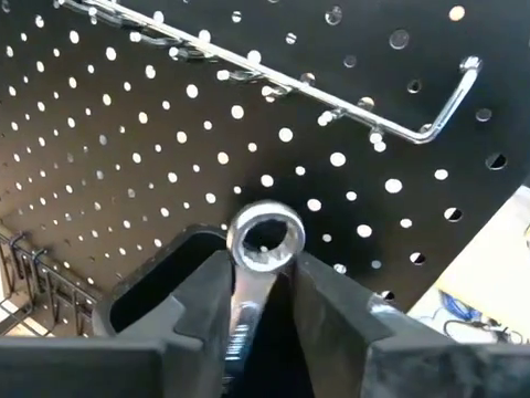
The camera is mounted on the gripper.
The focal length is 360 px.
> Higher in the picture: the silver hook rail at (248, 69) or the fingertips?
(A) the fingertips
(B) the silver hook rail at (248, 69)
B
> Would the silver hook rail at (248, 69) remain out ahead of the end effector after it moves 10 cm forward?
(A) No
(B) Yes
A
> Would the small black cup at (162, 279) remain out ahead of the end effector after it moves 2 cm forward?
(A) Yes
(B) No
A
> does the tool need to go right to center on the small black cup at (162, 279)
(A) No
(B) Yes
A
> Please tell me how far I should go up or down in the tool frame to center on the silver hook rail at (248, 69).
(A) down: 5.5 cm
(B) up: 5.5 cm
B
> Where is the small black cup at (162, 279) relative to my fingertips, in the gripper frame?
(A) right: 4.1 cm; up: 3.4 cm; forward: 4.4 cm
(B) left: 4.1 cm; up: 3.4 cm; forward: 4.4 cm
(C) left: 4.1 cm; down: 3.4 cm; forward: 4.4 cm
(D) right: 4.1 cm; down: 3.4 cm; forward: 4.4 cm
C
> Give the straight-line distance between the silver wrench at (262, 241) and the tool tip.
0.7 cm
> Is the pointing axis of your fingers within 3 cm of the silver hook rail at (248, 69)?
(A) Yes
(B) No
B
